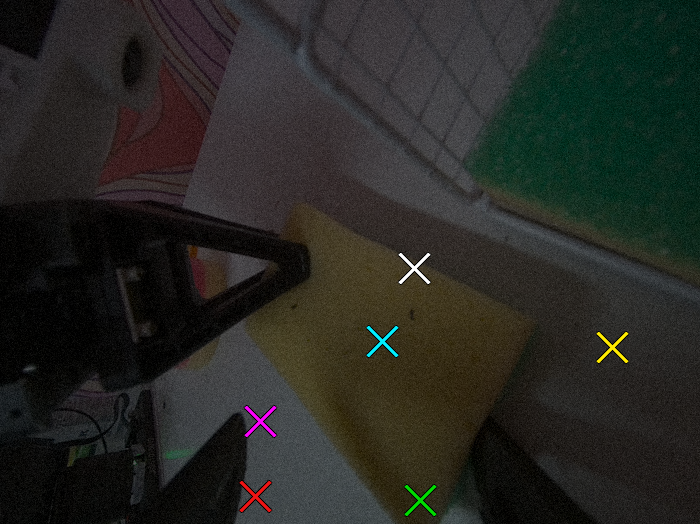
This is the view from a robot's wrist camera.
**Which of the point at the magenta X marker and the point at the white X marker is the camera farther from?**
the point at the magenta X marker

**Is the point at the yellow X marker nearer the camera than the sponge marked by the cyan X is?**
yes

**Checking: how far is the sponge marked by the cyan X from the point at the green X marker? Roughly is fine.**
2 in

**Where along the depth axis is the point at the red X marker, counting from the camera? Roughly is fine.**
7 in

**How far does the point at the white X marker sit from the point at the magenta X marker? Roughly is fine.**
6 in

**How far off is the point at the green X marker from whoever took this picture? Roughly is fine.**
4 in

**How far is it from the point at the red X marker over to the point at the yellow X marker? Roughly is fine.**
8 in

